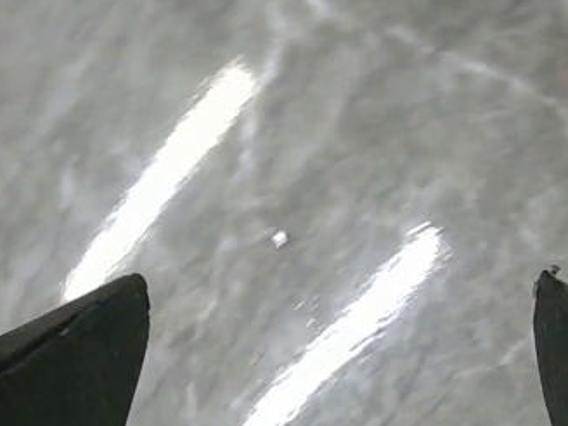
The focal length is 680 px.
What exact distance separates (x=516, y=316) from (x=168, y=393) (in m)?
0.15

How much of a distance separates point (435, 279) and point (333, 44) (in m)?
0.10

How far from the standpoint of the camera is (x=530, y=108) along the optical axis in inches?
9.21

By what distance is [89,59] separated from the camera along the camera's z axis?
0.847 feet

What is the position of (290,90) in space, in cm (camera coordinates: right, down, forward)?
(0.3, -4.4, 24.8)

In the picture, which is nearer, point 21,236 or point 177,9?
point 177,9

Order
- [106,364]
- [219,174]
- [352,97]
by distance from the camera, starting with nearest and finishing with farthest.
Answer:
[106,364] < [352,97] < [219,174]

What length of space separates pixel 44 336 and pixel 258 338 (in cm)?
18.3

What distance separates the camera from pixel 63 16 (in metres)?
0.25

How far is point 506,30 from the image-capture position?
226 millimetres

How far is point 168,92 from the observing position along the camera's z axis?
0.26m

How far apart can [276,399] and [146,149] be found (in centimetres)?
12.0

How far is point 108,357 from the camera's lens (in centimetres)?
13.1

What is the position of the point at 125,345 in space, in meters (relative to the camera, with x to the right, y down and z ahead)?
(-0.031, 0.027, 0.141)

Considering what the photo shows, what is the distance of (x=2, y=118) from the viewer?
0.27 meters

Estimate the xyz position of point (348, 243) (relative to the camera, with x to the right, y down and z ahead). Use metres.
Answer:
(0.026, 0.012, 0.266)

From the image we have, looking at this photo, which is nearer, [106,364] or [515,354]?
[106,364]

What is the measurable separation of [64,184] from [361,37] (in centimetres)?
13.0

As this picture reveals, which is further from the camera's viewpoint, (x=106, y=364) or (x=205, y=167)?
(x=205, y=167)

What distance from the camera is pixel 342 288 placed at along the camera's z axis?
27.3 cm

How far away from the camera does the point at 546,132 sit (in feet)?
0.77

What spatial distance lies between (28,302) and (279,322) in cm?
10.8

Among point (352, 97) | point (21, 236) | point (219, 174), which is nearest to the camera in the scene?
point (352, 97)
